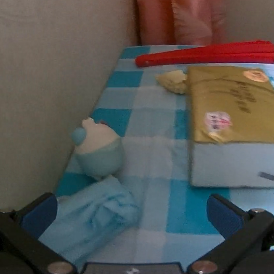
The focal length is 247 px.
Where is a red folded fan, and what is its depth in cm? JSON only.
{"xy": [204, 55], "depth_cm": 40.7}
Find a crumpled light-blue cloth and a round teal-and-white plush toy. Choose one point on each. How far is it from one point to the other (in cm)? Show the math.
Crumpled light-blue cloth: at (95, 216), depth ~ 17.3 cm
Round teal-and-white plush toy: at (99, 152), depth ~ 21.2 cm
Gap in the image plane ~ 4.5 cm
Depth gap = 21.2 - 17.3 = 3.9 cm
Straight-line distance = sqrt(gap in the image plane**2 + depth gap**2) = sqrt(4.5**2 + 3.9**2) = 6.0 cm
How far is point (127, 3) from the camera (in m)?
0.50
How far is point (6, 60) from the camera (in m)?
0.15
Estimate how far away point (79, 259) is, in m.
0.17
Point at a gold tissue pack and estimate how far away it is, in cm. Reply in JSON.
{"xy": [237, 124], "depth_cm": 18.2}
